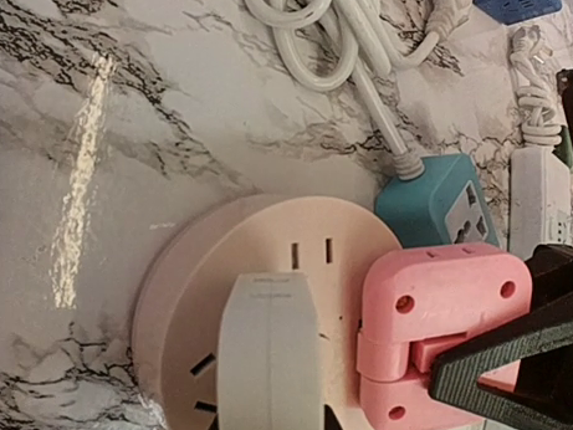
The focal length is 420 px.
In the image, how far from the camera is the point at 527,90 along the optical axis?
11.76 inches

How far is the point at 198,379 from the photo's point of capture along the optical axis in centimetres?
10.4

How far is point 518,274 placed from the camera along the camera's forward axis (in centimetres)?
11.9

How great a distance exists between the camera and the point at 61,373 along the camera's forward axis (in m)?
0.109

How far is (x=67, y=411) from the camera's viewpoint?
0.109 metres

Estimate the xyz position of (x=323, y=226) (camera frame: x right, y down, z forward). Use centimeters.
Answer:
(1.1, 0.4, 12.6)

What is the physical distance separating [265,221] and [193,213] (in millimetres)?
34

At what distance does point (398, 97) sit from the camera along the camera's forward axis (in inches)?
8.15

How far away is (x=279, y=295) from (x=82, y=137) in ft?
0.261

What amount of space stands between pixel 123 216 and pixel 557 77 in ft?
1.613

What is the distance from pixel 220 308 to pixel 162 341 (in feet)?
0.058

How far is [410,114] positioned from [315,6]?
0.096 m

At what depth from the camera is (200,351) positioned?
0.104 m

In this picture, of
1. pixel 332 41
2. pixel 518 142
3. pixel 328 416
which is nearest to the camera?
pixel 328 416

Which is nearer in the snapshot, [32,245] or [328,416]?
[328,416]

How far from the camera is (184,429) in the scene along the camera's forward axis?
0.333 feet

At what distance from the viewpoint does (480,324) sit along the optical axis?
0.394 feet

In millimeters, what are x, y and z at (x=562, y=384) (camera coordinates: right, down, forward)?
(102, 63, 124)

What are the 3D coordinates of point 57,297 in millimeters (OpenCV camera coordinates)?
(-67, 25, 110)

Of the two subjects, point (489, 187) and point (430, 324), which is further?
point (489, 187)

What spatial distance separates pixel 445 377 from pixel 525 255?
0.664 feet

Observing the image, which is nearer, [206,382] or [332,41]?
[206,382]

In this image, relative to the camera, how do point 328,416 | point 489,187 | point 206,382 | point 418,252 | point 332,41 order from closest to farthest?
point 328,416 → point 206,382 → point 418,252 → point 332,41 → point 489,187
